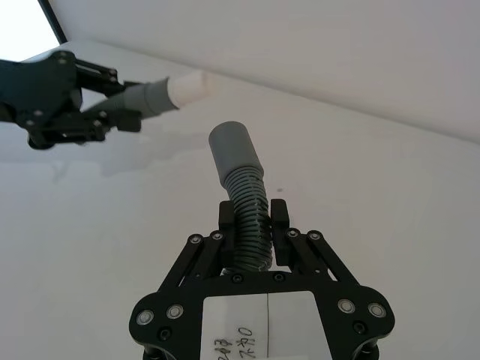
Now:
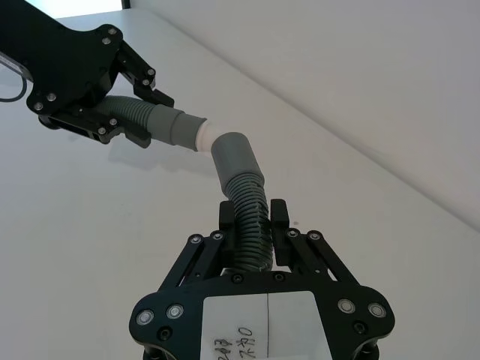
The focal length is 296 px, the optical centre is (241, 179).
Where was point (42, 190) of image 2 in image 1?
[7, 236]
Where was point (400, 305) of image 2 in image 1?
[419, 235]
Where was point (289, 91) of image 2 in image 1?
[243, 65]
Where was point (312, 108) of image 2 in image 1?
[270, 74]
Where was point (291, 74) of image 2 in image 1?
[239, 47]
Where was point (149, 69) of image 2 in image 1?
moved
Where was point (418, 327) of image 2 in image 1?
[445, 250]
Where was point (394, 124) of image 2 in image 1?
[355, 58]
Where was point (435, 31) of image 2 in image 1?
out of view
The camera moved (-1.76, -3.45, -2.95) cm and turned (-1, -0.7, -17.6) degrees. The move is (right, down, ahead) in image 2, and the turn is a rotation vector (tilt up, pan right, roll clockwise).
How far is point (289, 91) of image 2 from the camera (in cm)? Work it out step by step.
Same point in image 1: (243, 65)
Lens distortion: small
Corrected for the turn = (243, 65) rotated by (1, 0.7, 17.6) degrees = (282, 66)
Parallax in y = 66 - 91 = -25 px
Pixels from centre = 66 - 179 = -113 px
Depth = (focal length × move down - pixels from centre × move ahead) / parallax = (296 × (-3.45) - (-113) × (-2.95)) / (-25) = (-1021.2 - 333.35) / (-25) = -1354.55 / (-25) = 54.2 cm
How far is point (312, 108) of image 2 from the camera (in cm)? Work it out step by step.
Same point in image 1: (270, 74)
Lens distortion: small
Corrected for the turn = (270, 74) rotated by (1, 0.7, 17.6) degrees = (305, 82)
Parallax in y = 82 - 108 = -26 px
Pixels from centre = 82 - 179 = -97 px
Depth = (focal length × move down - pixels from centre × move ahead) / parallax = (296 × (-3.45) - (-97) × (-2.95)) / (-26) = (-1021.2 - 286.15) / (-26) = -1307.35 / (-26) = 50.3 cm
